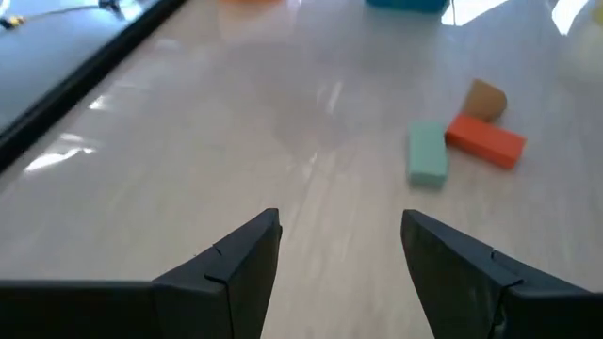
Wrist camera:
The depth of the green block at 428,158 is 25.3 cm.
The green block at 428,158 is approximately 3.1 cm in width.
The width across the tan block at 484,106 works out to 3.4 cm.
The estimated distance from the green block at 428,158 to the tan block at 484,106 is 8.0 cm.
